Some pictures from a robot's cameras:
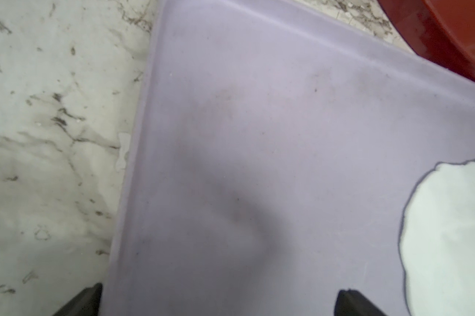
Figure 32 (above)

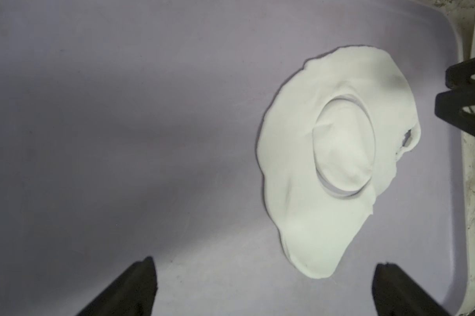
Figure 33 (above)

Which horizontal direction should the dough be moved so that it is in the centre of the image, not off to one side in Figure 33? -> Left
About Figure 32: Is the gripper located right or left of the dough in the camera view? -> Left
